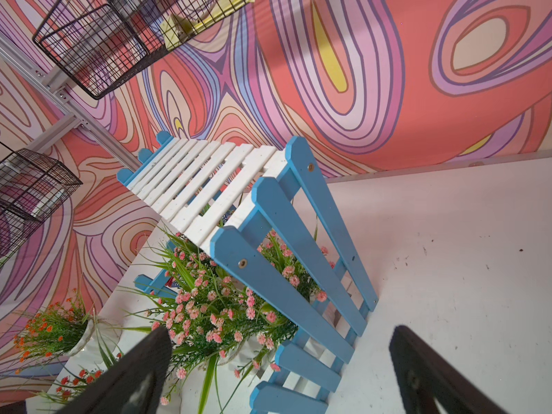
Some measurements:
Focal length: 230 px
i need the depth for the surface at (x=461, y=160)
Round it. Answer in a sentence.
The distance between the lens and the surface at (x=461, y=160) is 43cm.
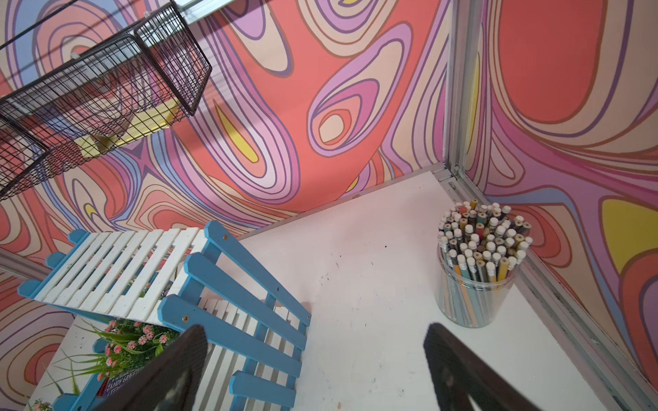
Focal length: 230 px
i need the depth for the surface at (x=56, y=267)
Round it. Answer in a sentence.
The distance between the lens and the surface at (x=56, y=267) is 34cm.
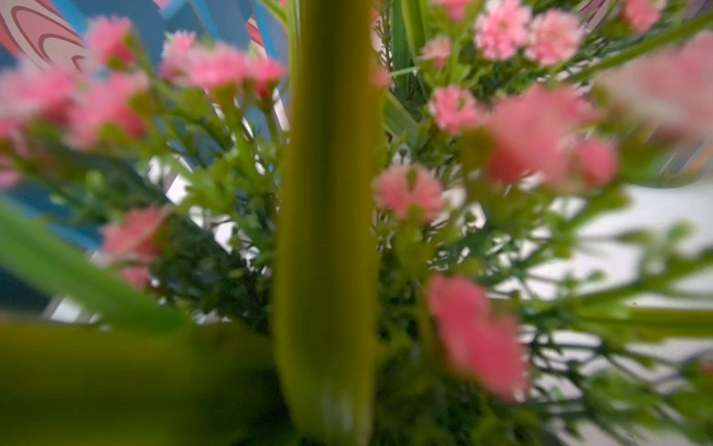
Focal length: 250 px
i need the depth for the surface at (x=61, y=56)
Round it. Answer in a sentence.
The distance between the lens and the surface at (x=61, y=56) is 36cm.
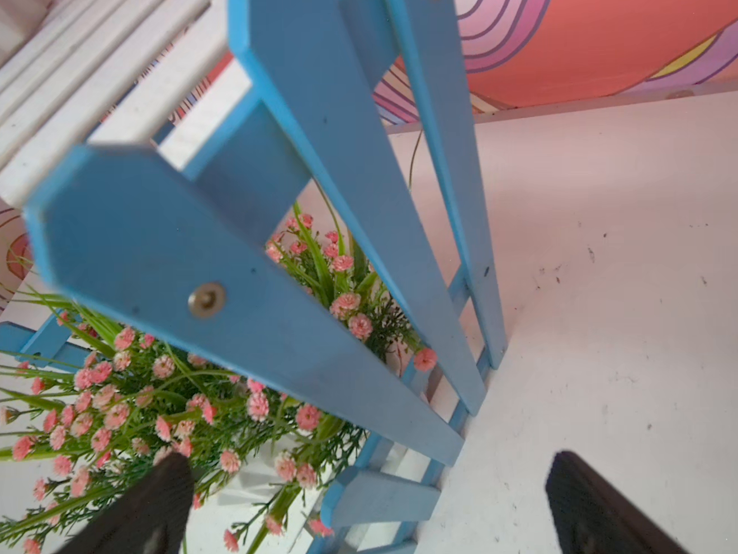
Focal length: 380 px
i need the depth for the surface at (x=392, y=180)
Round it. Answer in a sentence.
The distance between the lens and the surface at (x=392, y=180) is 10cm.
